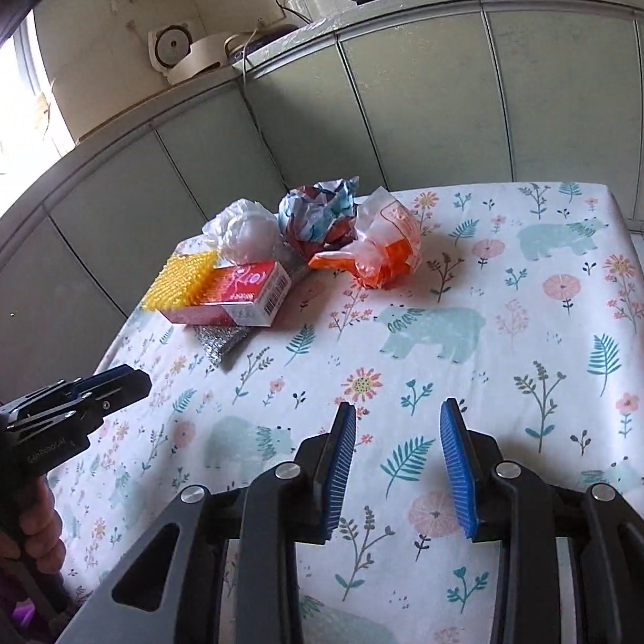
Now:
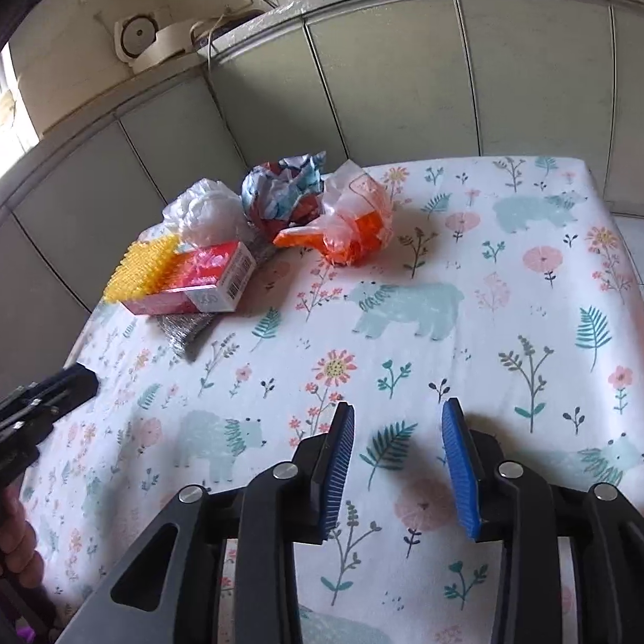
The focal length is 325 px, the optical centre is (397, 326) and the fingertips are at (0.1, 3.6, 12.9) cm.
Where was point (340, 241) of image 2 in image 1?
[371, 267]
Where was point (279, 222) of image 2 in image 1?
[313, 244]
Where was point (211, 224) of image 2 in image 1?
[249, 243]
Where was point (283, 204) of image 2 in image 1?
[318, 227]
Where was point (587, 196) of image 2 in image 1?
[609, 223]
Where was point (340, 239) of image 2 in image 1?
[371, 265]
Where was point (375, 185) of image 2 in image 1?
[405, 212]
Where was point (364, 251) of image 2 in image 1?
[394, 275]
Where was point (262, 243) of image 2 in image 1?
[297, 263]
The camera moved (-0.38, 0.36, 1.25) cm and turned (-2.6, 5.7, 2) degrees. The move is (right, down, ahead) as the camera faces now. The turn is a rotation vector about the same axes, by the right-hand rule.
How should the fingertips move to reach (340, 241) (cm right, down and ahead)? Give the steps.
Same point in image 1: (371, 267)
Lens distortion: too large to triangulate
Estimated depth ≈ 17.0 cm
Right of the camera ≈ -3.1 cm
Down from the camera ≈ -4.6 cm
Offset = (right, down, depth) − fingertips = (-3.1, -4.6, 17.0) − (0.1, 3.6, 12.9) = (-3.2, -8.2, 4.1) cm
Between the fingers? no
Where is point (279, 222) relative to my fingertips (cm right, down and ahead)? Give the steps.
Same point in image 1: (313, 244)
Lens distortion: too large to triangulate
Estimated depth ≈ 21.2 cm
Right of the camera ≈ -8.4 cm
Down from the camera ≈ -7.4 cm
Offset = (right, down, depth) − fingertips = (-8.4, -7.4, 21.2) − (0.1, 3.6, 12.9) = (-8.5, -11.0, 8.3) cm
Between the fingers? no
